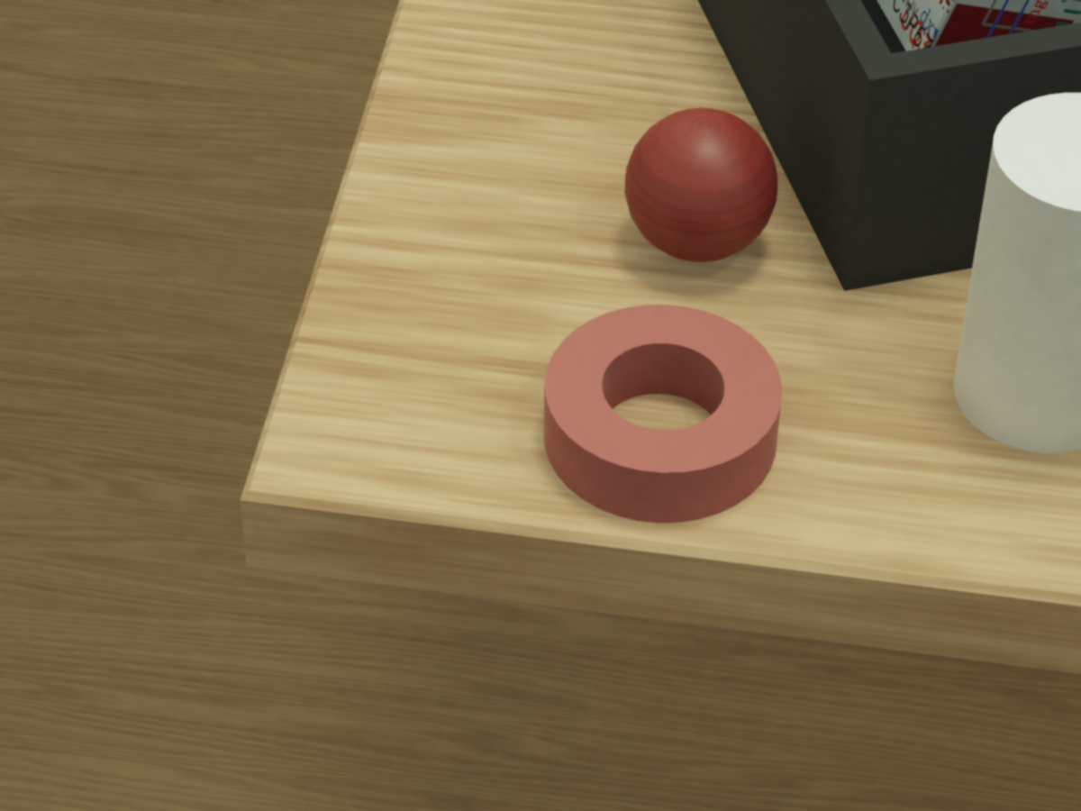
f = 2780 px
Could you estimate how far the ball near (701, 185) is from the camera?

75.4 cm

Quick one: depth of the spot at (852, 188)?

75.3 cm

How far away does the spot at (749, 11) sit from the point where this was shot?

81.8 cm

